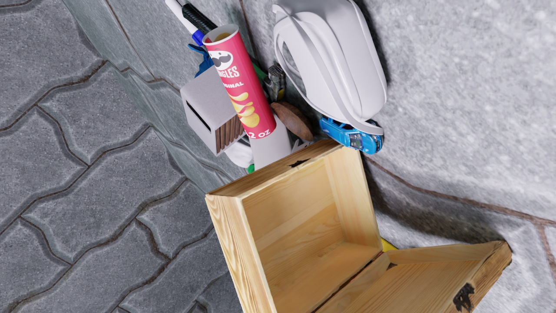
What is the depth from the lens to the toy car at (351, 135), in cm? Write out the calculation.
Opposite edges: (320, 126), (382, 147)
True span across the line of sight ≈ 10.9 cm
Apparent span = √((382 − 320)² + (147 − 126)²) = 65 px
Focal length ≈ 400 px
Distance from the camera = focal length × true span / apparent span = 400 × 10.9 / 65 = 67.1 cm
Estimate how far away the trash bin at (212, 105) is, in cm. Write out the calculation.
Opposite edges: (193, 79), (226, 149)
True span across the line of sight ≈ 18.7 cm
Apparent span = √((226 − 193)² + (149 − 79)²) = 77 px
Distance from the camera = focal length × true span / apparent span = 400 × 18.7 / 77 = 97.1 cm
